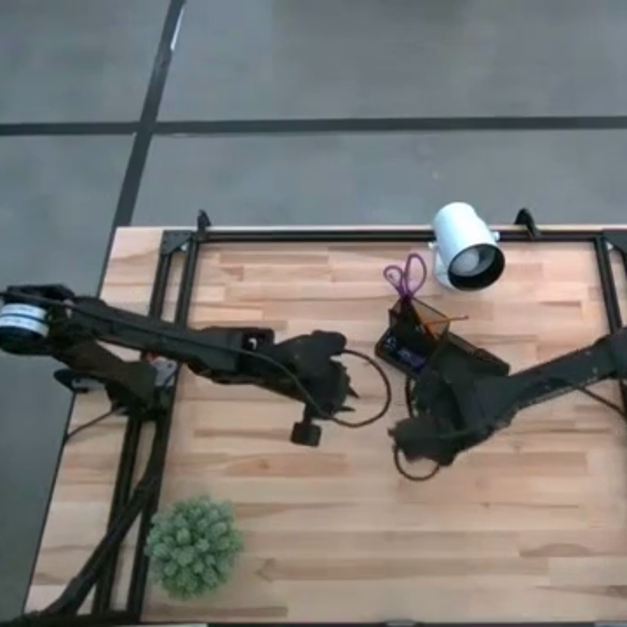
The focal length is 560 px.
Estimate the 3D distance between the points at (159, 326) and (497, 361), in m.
0.48
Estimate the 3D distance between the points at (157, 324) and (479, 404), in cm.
42.6
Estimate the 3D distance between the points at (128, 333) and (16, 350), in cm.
13.1
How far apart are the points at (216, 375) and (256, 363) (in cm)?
5.6
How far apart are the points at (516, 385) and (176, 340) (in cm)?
44.2
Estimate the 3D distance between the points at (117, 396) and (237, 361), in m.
0.27
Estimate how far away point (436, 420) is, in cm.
73.2
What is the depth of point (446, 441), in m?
0.72
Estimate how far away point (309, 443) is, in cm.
84.4
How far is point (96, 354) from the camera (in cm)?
81.4
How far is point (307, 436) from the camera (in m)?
0.85
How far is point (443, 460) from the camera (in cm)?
84.9
